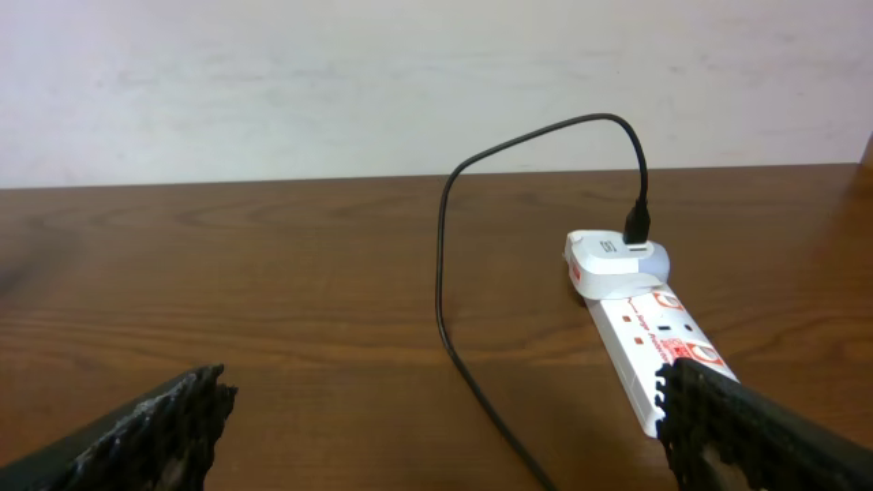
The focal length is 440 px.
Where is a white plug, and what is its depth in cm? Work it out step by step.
Location: (617, 270)
Opposite edges: (617, 232), (617, 298)
Span in pixels = 298 - 232 = 66 px
Actual span: about 5.3 cm
Depth = focal length * actual span / span in pixels = 440 * 5.3 / 66 = 35.3 cm
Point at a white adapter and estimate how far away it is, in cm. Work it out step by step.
Location: (649, 332)
Opposite edges: (603, 340), (676, 299)
Span in pixels = sqrt((676 - 603)^2 + (340 - 299)^2) = 84 px
Actual span: about 6.1 cm
Depth = focal length * actual span / span in pixels = 440 * 6.1 / 84 = 32.0 cm
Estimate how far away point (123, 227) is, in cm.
53.6
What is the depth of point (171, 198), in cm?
59.6
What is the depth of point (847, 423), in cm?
26.3
